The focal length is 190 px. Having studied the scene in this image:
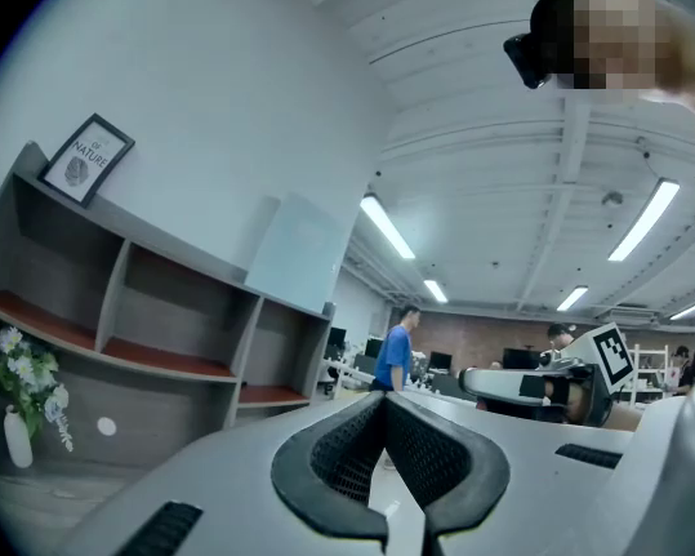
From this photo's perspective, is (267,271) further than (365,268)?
No

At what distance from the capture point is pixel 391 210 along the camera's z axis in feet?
8.08

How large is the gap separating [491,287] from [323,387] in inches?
163.63

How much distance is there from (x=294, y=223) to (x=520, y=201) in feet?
7.45

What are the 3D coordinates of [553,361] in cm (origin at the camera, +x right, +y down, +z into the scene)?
(23.5, 9.3, 13.7)

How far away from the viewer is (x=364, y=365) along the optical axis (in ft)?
8.49

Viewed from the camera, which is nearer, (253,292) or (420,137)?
(253,292)

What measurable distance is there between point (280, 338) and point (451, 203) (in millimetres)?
2224

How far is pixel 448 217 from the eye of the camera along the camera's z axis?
2203 mm

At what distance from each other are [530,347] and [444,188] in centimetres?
428.9

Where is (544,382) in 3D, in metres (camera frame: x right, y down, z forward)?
(0.158, 0.083, 0.095)

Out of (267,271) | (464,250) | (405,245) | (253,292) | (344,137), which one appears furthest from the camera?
(464,250)

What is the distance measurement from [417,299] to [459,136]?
12.944 ft

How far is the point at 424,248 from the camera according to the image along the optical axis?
300.2 centimetres

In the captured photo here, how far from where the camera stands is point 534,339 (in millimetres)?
3171

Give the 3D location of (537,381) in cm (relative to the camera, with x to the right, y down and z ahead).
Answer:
(15.0, 8.1, 9.9)

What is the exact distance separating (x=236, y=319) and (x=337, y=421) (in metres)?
0.54

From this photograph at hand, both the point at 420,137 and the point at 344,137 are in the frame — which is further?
the point at 420,137

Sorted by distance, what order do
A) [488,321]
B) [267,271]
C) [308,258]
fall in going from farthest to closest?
[488,321]
[308,258]
[267,271]

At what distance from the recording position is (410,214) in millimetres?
2407

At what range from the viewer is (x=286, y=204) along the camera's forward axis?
0.57 m

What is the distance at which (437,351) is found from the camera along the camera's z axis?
431.0cm

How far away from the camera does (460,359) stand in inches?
155.61
